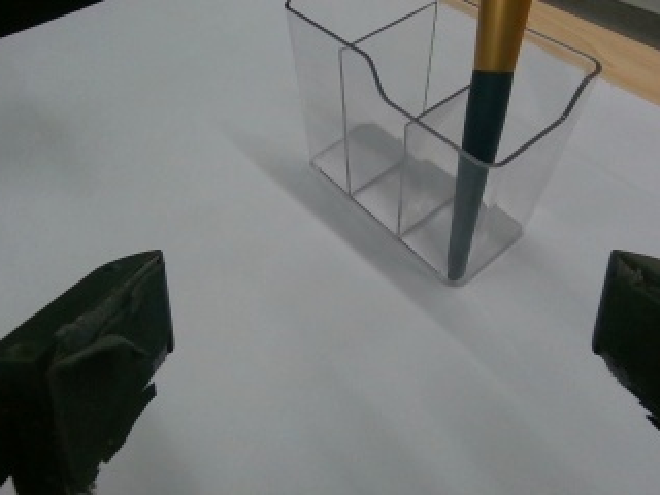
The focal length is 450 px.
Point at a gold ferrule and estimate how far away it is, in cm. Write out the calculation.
Pixel: (506, 31)
Opposite edges: (477, 33), (520, 37)
Size in pixels = √((520 − 477)² + (37 − 33)²) = 43 px
Real size ≈ 1.6 cm
Depth = focal length × real size / size in pixels = 450 × 1.6 / 43 = 16.7 cm
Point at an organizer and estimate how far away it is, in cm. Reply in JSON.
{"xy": [384, 52], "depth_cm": 20.8}
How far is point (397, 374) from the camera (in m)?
0.206
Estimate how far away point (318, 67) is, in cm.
21.1
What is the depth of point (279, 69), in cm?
35.0
